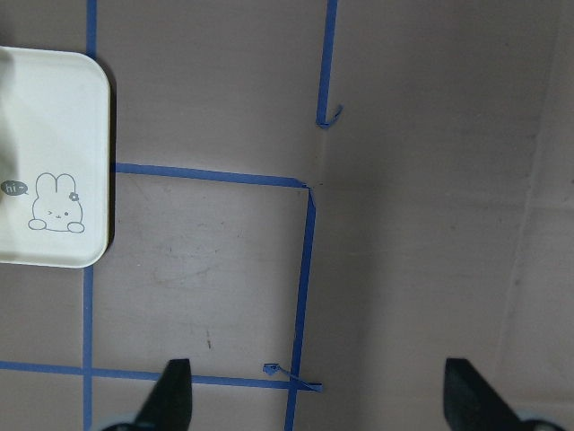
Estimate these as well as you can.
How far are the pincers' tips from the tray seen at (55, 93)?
roughly 411 mm

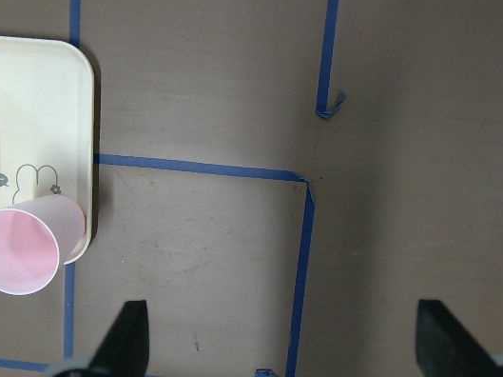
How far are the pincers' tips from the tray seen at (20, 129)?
roughly 375 mm

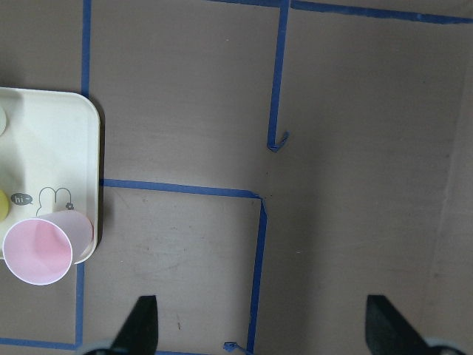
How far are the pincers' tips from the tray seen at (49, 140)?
roughly 392 mm

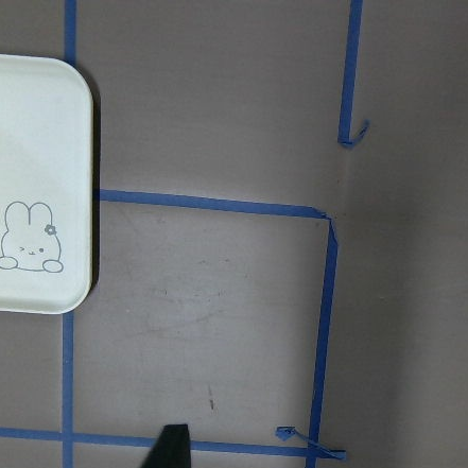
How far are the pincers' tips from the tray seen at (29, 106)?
roughly 410 mm

